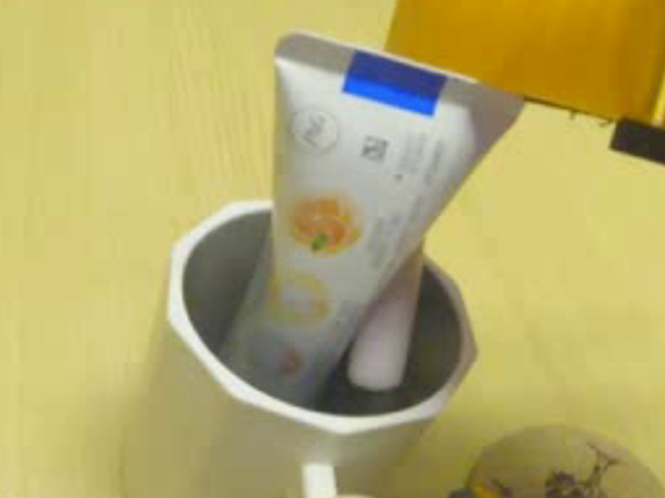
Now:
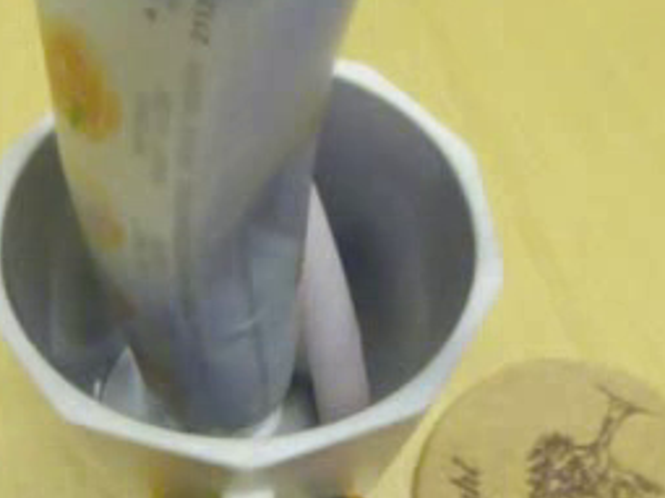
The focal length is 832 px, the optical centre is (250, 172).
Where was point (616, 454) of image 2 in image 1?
[604, 490]
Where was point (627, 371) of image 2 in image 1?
[608, 437]
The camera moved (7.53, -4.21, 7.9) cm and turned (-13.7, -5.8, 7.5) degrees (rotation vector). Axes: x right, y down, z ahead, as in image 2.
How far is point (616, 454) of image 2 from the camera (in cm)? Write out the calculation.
In image 1: (604, 490)
Lens distortion: too large to triangulate
Depth by eye ≈ 21.8 cm
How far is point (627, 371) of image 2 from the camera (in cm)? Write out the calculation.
In image 1: (608, 437)
Lens distortion: too large to triangulate
Depth by eye ≈ 23.8 cm
